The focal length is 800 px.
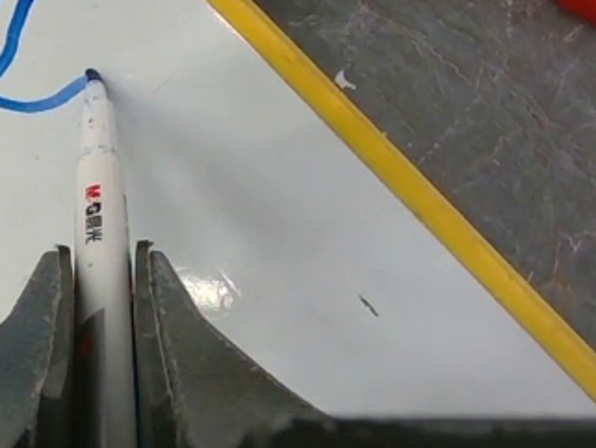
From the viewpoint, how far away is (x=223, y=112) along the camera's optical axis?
6.96 inches

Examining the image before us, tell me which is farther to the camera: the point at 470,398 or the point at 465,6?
the point at 465,6

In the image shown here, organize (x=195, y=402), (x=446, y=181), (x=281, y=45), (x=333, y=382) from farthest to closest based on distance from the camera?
(x=446, y=181) > (x=333, y=382) > (x=281, y=45) > (x=195, y=402)

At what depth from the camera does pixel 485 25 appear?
1.324ft

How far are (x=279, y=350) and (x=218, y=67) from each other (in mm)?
67

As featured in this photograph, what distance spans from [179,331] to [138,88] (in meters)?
0.092

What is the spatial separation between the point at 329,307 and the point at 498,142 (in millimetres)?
236

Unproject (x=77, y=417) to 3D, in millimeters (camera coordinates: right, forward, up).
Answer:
(-29, 105, -26)

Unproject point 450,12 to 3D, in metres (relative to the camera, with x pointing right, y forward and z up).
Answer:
(0.070, 0.400, 0.101)

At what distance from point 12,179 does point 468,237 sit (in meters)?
0.110

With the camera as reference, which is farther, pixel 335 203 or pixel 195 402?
pixel 335 203

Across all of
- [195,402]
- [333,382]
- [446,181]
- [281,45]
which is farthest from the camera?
[446,181]

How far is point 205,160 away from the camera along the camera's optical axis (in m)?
0.182

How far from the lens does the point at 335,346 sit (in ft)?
0.620

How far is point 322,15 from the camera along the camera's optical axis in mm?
385

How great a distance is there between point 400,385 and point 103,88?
0.094 meters

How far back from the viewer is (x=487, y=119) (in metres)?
0.399

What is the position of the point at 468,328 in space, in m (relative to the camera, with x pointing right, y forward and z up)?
(0.034, 0.180, -0.021)

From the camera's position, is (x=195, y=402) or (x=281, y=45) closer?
(x=195, y=402)

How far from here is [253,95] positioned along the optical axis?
0.569ft

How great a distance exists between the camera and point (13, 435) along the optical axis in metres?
0.066

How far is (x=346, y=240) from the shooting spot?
0.590 ft

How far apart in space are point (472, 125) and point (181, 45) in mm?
247
